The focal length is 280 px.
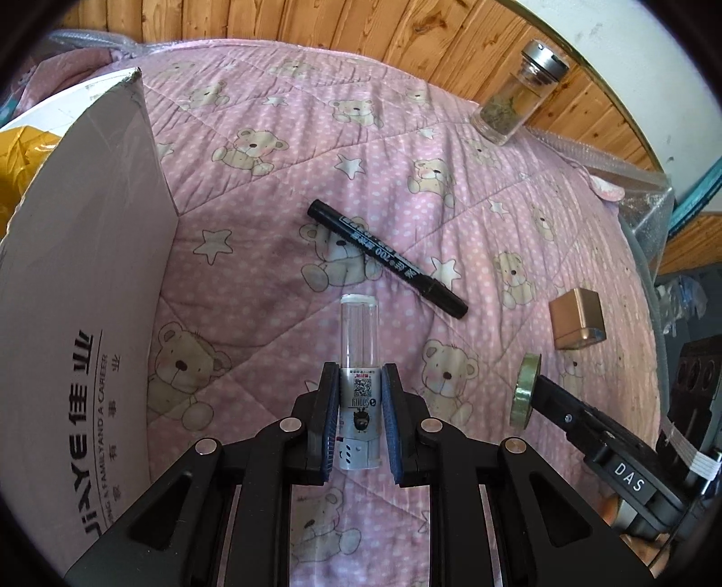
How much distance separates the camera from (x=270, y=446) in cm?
6.5

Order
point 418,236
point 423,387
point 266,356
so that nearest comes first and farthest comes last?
1. point 266,356
2. point 423,387
3. point 418,236

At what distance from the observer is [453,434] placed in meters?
0.072

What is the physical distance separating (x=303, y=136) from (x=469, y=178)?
0.182 m

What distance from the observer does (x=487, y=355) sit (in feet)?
0.650

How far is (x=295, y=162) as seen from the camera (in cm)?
20.9

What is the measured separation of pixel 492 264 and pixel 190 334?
0.246 m

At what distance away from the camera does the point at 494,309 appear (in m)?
0.214

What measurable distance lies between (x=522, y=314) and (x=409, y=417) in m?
0.198

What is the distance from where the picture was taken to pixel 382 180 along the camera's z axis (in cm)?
22.7

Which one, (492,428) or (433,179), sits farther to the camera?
(433,179)

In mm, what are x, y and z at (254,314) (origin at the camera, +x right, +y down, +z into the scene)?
(-62, 9, 160)

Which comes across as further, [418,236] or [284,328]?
[418,236]

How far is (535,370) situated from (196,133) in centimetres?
32.6

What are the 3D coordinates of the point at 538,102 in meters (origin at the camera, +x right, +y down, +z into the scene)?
(0.256, -0.279, 0.257)

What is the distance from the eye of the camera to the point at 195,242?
6.42 inches

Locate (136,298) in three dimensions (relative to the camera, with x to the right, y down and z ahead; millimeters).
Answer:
(-114, 0, 110)

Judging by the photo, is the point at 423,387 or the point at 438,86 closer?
the point at 423,387

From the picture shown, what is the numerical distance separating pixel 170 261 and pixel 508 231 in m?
0.307

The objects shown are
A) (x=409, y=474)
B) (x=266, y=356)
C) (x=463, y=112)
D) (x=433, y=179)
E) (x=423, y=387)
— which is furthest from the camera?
(x=463, y=112)

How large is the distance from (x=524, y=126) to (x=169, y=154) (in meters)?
0.608

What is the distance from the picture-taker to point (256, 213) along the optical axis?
0.183 m

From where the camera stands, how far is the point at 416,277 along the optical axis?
0.623 feet
